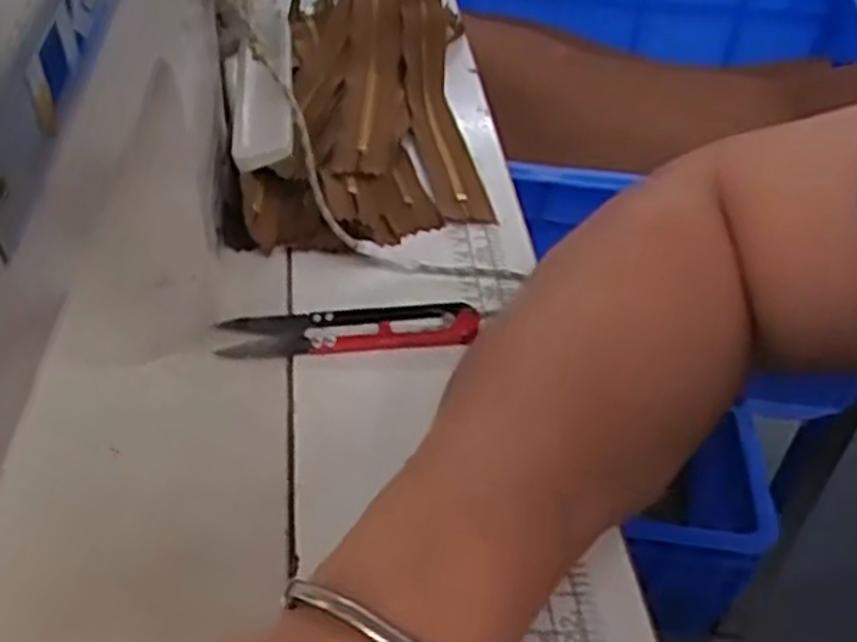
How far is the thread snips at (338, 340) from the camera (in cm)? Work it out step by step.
Endpoints: (216, 350), (478, 333)
Actual size ≈ 10.7 cm
Size in the image = √((478 − 216)² + (350 − 333)²) = 263 px
Focal length ≈ 920 px
Distance from the camera = focal length × actual size / size in the image = 920 × 10.7 / 263 = 37.4 cm
